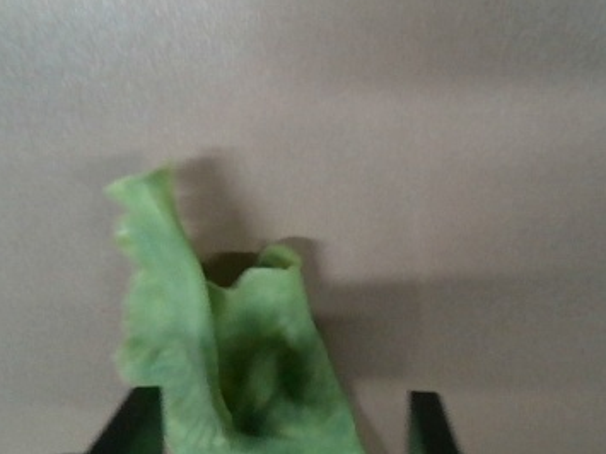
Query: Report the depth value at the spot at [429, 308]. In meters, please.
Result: 0.193 meters
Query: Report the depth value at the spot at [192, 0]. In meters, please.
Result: 0.171 meters
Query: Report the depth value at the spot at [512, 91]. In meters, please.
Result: 0.170 meters
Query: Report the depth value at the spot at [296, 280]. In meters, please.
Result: 0.174 meters
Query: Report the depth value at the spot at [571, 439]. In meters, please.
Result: 0.203 meters
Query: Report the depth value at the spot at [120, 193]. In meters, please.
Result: 0.167 meters
